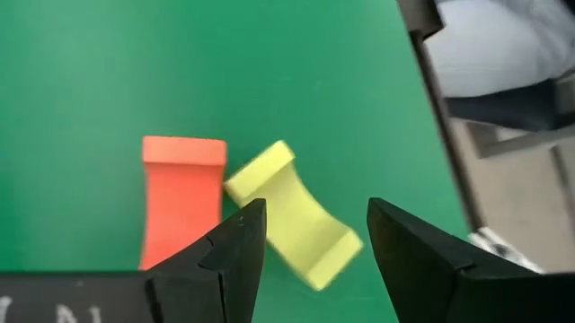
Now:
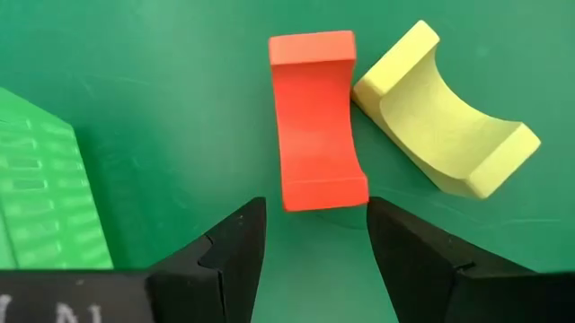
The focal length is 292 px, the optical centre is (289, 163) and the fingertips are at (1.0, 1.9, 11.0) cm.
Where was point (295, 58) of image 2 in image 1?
[168, 158]
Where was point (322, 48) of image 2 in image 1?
[193, 153]
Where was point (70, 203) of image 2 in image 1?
out of view
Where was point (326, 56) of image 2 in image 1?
[195, 160]
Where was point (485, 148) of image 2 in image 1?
[325, 246]
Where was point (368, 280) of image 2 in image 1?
out of view
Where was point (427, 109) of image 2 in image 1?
[287, 209]
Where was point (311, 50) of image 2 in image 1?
[183, 153]
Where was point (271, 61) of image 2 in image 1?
[145, 158]
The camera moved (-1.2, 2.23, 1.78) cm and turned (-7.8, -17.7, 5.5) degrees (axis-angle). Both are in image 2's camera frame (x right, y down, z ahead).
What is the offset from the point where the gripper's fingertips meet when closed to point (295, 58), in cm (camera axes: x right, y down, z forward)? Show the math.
Match in image 1: (168, 158)
Lens distortion: small
Without the rotation = (168, 158) rotated by (7.8, 17.7, -5.5) degrees = (262, 126)
Disparity in y = 126 - 58 = 68 px
Pixels from centre = 126 - 163 = -37 px
Depth = (focal length * move down - pixels from centre * move ahead) / disparity = (292 * 2.23 - (-37) * 1.78) / 68 = (651.16 - (-65.86)) / 68 = 717.02 / 68 = 10.5 cm
Right of the camera = (x - centre x) * depth / focal length = (295 - 289) * 10.5 / 292 = 0.2 cm
Down from the camera = (y - centre y) * depth / focal length = (58 - 163) * 10.5 / 292 = -3.8 cm
From the fingertips = (right, down, depth) - fingertips = (0.2, -3.8, 10.5) - (1.0, 1.9, 11.0) = (-0.8, -5.7, -0.5) cm
Would the fingertips close on that exact spot? no
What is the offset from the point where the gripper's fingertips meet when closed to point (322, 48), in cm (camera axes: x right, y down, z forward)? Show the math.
Match in image 1: (193, 153)
Lens distortion: small
Without the rotation = (193, 153) rotated by (7.8, 17.7, -5.5) degrees = (284, 119)
Disparity in y = 119 - 48 = 71 px
Pixels from centre = 119 - 163 = -44 px
Depth = (focal length * move down - pixels from centre * move ahead) / disparity = (292 * 2.23 - (-44) * 1.78) / 71 = (651.16 - (-78.32)) / 71 = 729.48 / 71 = 10.3 cm
Right of the camera = (x - centre x) * depth / focal length = (322 - 289) * 10.3 / 292 = 1.2 cm
Down from the camera = (y - centre y) * depth / focal length = (48 - 163) * 10.3 / 292 = -4.1 cm
From the fingertips = (right, down, depth) - fingertips = (1.2, -4.1, 10.3) - (1.0, 1.9, 11.0) = (0.2, -6.0, -0.7) cm
Would the fingertips close on that exact spot? no
